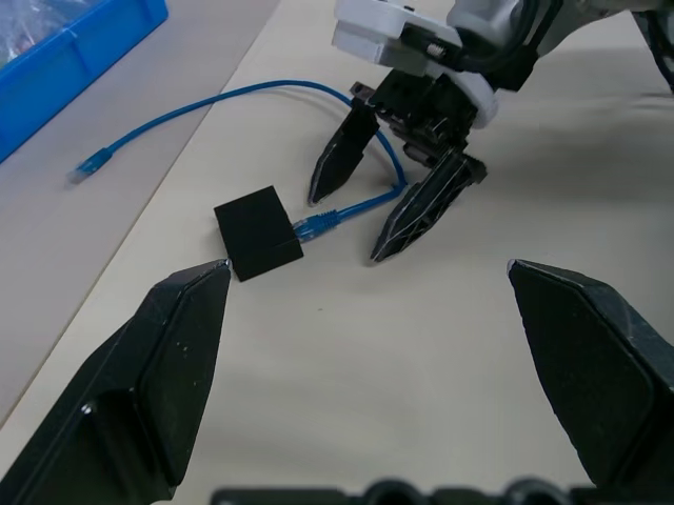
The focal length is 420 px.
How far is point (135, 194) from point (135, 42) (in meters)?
0.269

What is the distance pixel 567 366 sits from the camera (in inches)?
3.11

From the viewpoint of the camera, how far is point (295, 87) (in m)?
0.381

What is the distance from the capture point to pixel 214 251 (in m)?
0.269

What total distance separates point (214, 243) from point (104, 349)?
0.214 meters

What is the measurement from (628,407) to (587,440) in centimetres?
1.4

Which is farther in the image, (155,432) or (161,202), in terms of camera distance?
(161,202)

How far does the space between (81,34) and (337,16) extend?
1.105ft

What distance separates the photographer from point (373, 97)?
253 millimetres

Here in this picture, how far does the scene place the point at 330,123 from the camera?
1.115 ft

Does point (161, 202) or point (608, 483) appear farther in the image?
point (161, 202)

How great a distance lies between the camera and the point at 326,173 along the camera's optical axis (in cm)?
27.9

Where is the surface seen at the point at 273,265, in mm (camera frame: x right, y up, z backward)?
(-38, -7, -252)

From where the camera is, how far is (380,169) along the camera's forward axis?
299 mm

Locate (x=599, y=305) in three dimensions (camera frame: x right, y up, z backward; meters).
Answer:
(0.045, -0.009, -0.071)

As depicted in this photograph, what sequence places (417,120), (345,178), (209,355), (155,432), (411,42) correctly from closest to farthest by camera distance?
(155,432), (209,355), (411,42), (417,120), (345,178)

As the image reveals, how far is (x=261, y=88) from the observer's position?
1.266ft

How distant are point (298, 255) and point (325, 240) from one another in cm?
2.1

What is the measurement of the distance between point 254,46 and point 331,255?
0.989 ft

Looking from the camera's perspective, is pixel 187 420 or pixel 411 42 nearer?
pixel 187 420

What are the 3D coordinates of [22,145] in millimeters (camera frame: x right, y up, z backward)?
(-281, 97, -370)

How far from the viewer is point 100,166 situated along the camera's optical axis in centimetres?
33.6

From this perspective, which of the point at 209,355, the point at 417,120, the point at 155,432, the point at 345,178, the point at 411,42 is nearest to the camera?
the point at 155,432
